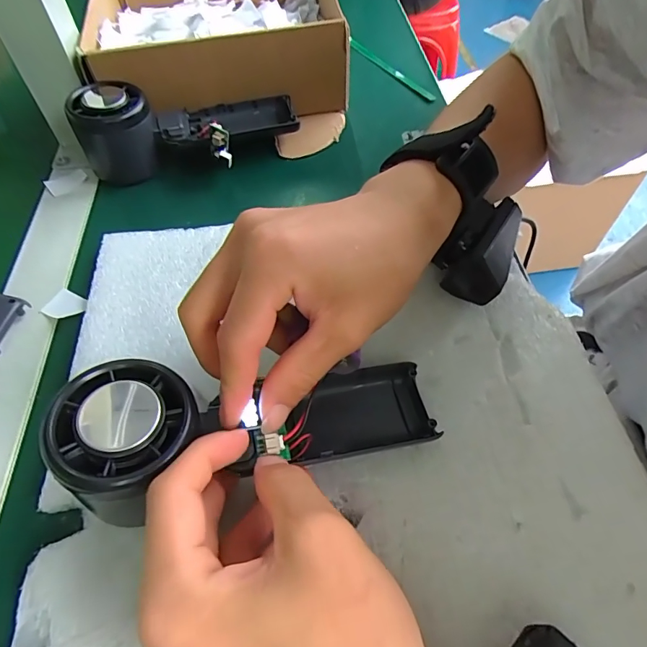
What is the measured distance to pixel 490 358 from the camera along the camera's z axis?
0.24 metres

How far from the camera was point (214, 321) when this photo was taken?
0.19 m

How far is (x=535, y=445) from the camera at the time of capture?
216 millimetres

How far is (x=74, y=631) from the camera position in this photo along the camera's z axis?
0.580 feet

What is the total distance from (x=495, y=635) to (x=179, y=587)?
0.417ft

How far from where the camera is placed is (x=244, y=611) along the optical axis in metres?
0.12

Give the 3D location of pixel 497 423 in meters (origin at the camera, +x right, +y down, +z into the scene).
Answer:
(0.087, 0.050, 0.222)

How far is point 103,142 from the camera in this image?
312 millimetres

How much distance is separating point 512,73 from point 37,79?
1.119ft

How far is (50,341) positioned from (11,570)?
122 mm

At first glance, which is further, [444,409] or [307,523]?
[444,409]

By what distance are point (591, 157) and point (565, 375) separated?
6.17 inches

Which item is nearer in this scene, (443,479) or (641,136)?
(443,479)

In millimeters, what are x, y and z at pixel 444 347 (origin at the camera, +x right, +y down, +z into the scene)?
(68, 14, 251)

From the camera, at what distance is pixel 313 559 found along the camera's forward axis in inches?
5.14

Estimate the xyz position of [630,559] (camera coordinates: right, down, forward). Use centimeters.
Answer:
(13.1, 10.0, 18.9)

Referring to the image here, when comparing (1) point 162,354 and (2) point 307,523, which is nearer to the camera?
(2) point 307,523

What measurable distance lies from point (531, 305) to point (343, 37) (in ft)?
0.81

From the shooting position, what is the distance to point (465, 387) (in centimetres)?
23.4

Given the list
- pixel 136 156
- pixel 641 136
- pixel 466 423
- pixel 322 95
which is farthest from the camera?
pixel 322 95

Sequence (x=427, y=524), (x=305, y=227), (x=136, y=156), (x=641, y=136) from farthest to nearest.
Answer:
1. (x=136, y=156)
2. (x=641, y=136)
3. (x=427, y=524)
4. (x=305, y=227)

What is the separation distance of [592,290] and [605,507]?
18.9 cm

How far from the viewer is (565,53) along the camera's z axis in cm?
25.9
